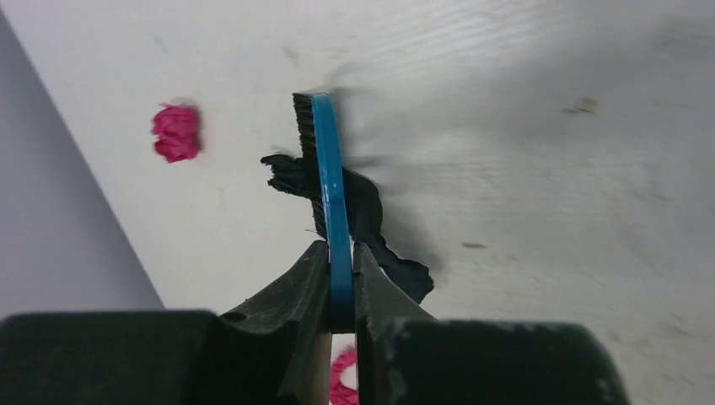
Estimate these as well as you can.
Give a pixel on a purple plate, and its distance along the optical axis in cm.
not found
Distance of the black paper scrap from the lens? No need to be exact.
23 cm
